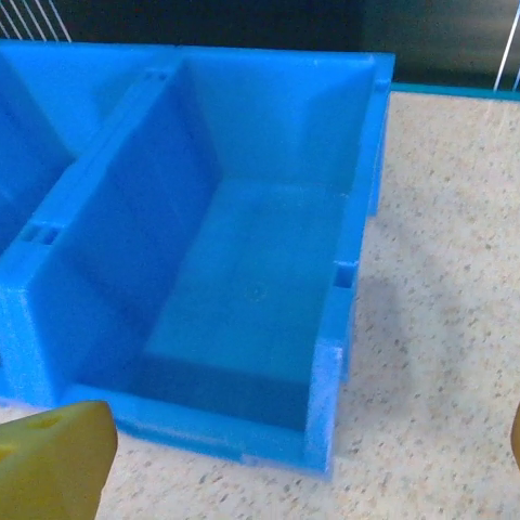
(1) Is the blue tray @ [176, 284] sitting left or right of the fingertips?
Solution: left
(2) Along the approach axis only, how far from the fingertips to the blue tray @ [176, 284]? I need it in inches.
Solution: 8.0
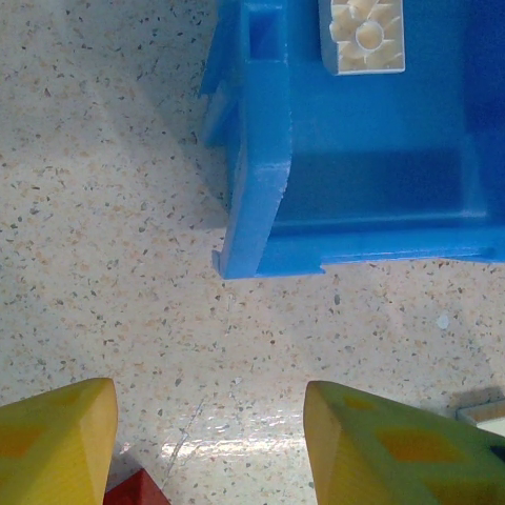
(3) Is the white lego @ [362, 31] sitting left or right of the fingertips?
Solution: right
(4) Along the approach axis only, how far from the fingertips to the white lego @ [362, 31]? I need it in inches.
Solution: 5.7
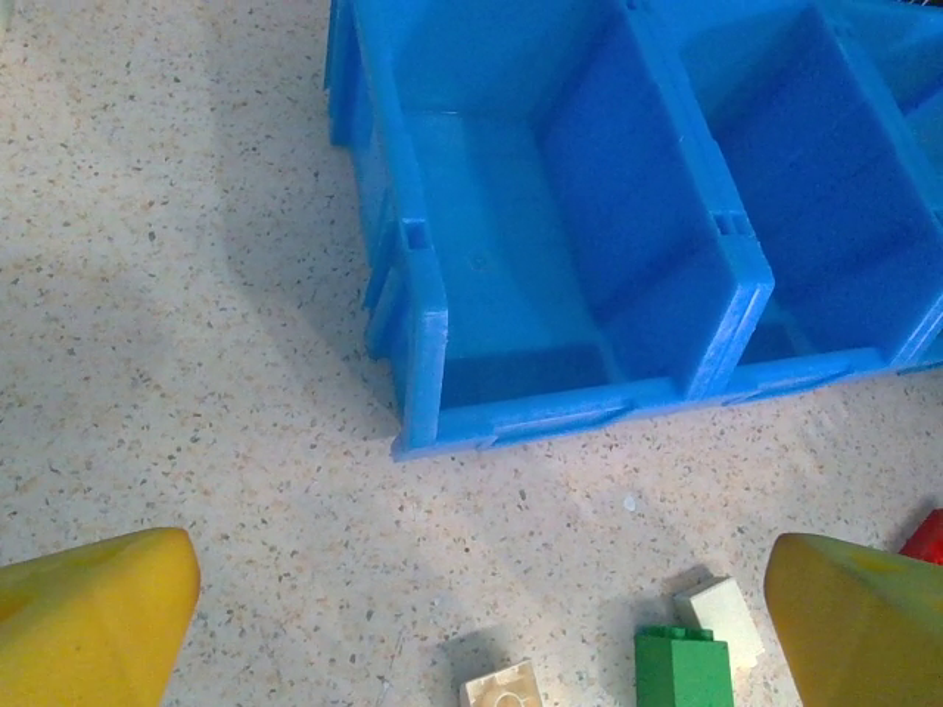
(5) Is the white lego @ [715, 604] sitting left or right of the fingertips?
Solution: right
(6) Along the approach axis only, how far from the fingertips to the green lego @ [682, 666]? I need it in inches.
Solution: 4.0
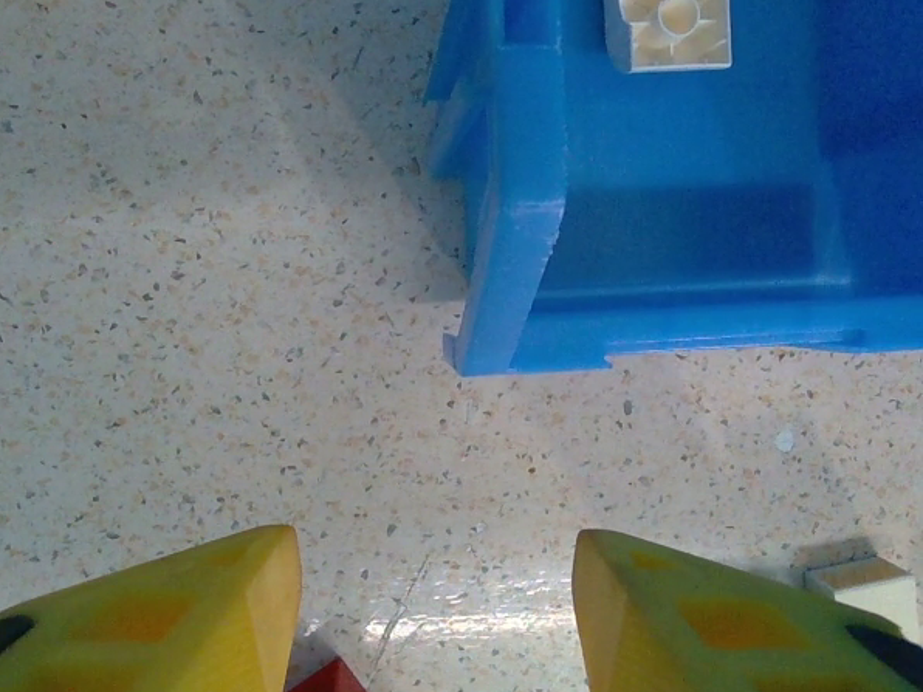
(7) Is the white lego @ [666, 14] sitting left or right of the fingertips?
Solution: right
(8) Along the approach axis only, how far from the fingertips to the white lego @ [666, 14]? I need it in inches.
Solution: 5.6
